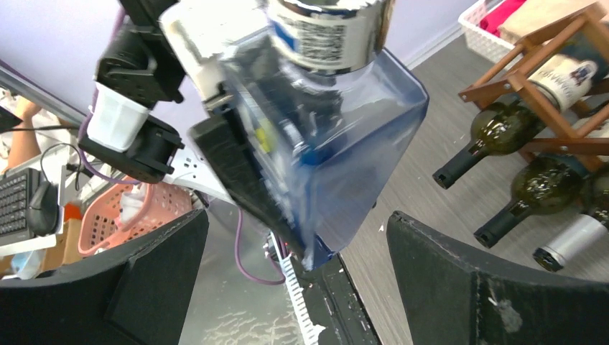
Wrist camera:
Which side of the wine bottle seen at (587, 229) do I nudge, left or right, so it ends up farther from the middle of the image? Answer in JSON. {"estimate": "left"}
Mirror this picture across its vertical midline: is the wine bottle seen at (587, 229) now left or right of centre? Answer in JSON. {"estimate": "left"}
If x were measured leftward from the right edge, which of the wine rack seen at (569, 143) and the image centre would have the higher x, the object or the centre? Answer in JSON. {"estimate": "the centre"}
